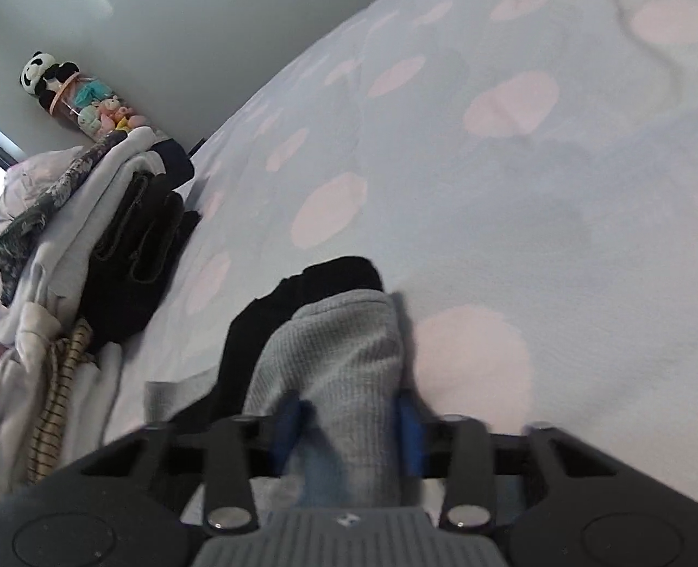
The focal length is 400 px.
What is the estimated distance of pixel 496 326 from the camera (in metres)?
0.147

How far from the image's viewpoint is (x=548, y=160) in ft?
0.589

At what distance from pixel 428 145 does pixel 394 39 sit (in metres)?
0.316

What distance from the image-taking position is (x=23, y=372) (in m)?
0.336

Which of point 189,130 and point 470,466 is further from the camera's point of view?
point 189,130

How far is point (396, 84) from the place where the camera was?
1.194 ft

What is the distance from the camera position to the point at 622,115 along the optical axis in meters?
0.160

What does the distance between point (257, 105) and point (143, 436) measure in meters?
0.880

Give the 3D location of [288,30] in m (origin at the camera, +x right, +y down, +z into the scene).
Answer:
(-0.272, -1.151, 1.580)

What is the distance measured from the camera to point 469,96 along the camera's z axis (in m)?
0.265

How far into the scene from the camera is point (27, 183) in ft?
4.212

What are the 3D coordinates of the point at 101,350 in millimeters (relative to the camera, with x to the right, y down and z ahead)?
(-317, 82, 448)

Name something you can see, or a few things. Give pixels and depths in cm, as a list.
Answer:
- panda-topped jar (70, 100): 158.7 cm

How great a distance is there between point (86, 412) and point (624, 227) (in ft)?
1.680

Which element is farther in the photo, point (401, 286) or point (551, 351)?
point (401, 286)

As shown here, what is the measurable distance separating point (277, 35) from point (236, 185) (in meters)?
1.496

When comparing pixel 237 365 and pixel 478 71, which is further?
pixel 478 71

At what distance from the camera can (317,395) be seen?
0.455 feet
